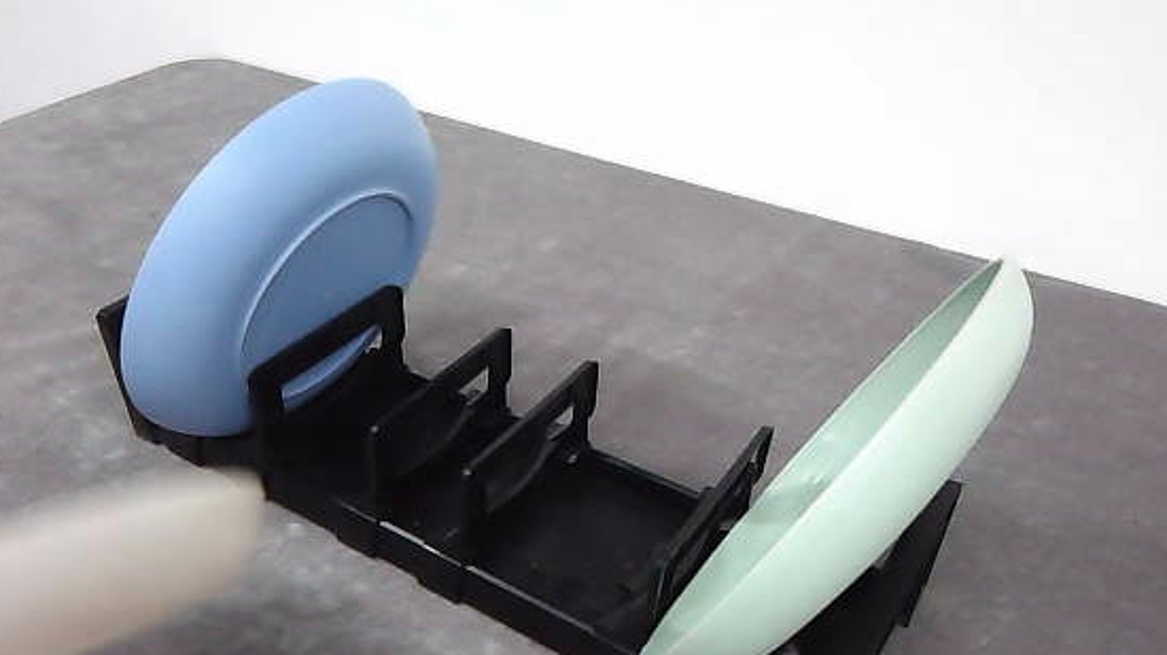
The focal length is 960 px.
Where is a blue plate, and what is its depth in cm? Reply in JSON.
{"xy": [308, 215], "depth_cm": 40.4}
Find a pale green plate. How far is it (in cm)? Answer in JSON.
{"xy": [879, 458], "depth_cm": 26.5}
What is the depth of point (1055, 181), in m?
0.641
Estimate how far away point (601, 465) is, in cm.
49.2
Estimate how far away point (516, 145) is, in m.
0.833
